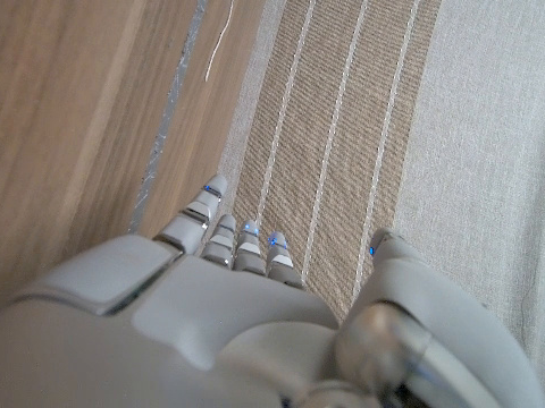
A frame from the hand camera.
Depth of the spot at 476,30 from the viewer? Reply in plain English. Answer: 54.9 cm from the camera.
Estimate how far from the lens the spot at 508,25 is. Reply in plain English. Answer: 55.7 cm, roughly.
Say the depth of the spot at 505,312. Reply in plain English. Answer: Looks like 49.5 cm.
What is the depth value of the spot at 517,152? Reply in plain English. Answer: 53.2 cm.
